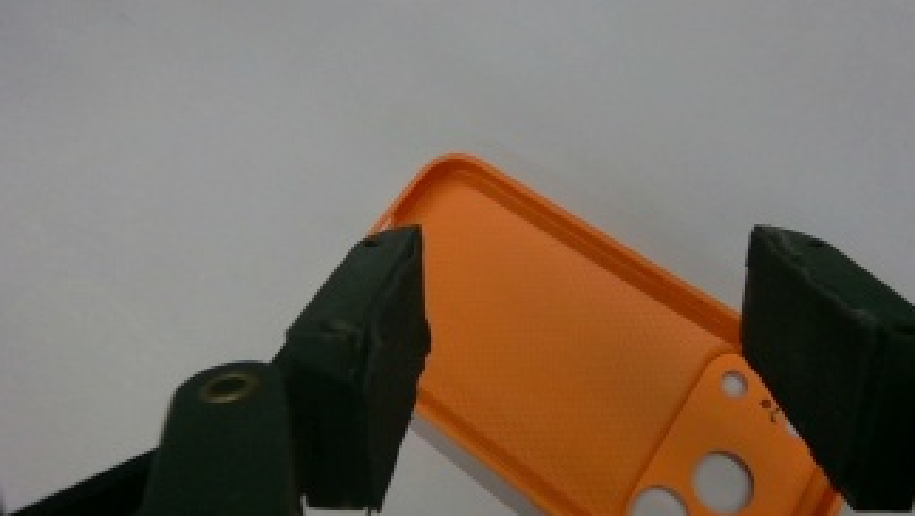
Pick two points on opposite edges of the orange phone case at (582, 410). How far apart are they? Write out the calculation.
Physical size ≈ 7.5 cm
Endpoints: (528, 496), (668, 276)
Apparent size = sqrt((668 - 528)^2 + (496 - 276)^2) = 261 px
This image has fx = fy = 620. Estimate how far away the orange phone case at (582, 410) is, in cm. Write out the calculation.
Distance = focal length * physical size / apparent size = 620 * 7.5 / 261 = 17.8 cm
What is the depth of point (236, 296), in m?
0.198
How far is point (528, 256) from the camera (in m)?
0.197
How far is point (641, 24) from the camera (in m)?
0.231
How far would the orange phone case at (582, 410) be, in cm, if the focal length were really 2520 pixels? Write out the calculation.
Distance = focal length * physical size / apparent size = 2520 * 7.5 / 261 = 72.4 cm
